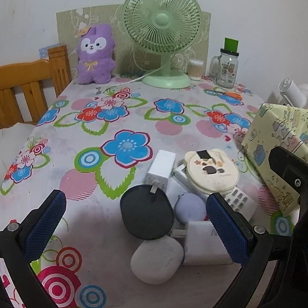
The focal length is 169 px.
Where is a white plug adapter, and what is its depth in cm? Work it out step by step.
Pixel: (161, 168)
Edges: (150, 166), (171, 172)
Apparent size = sqrt((171 - 150)**2 + (172 - 166)**2) = 22 px
Real size ~ 2.6 cm
Distance from the camera = focal length * real size / apparent size = 169 * 2.6 / 22 = 20.0 cm
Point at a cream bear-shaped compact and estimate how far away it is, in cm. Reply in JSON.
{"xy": [211, 171], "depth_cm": 19.8}
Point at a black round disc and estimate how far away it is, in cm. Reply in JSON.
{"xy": [147, 215], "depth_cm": 16.9}
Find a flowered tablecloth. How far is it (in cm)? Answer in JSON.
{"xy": [89, 132], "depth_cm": 31.7}
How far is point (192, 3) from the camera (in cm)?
30.2
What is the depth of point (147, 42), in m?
0.396
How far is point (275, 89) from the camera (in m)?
0.664
